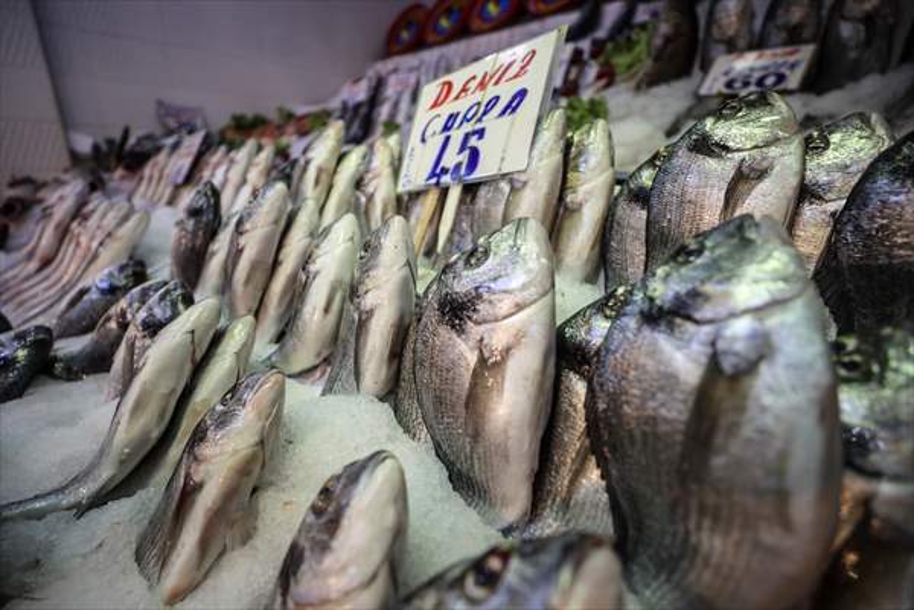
Question: Relative to the camera, is the white price card near (480, 116) nearer than the small fish near (214, 487)? Format: JSON
Answer: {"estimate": false}

Question: From where the camera sits, does the spot at (884, 523) lie nearer than the spot at (521, 269)? Format: JSON
Answer: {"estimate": true}

Question: Measure the straight-line distance from the small fish near (214, 487) to the white price card near (480, 116). (in meters) Format: JSON
Answer: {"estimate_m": 0.434}

